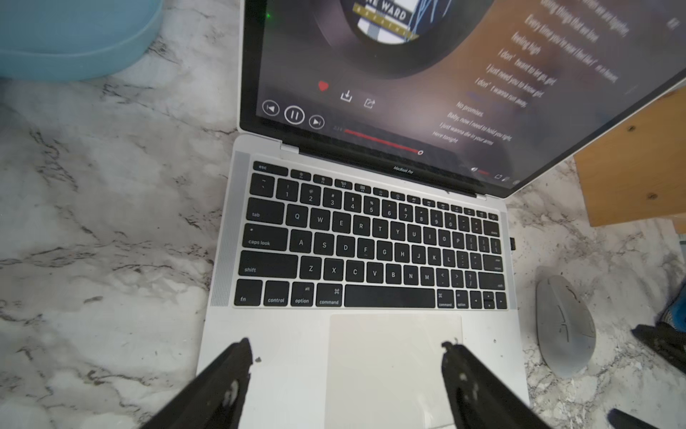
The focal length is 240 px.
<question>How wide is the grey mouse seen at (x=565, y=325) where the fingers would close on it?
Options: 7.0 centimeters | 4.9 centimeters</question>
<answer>7.0 centimeters</answer>
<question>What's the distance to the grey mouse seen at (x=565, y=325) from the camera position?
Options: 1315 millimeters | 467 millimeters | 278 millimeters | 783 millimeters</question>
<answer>278 millimeters</answer>
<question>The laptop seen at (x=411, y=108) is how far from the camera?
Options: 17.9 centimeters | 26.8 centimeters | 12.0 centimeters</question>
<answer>17.9 centimeters</answer>
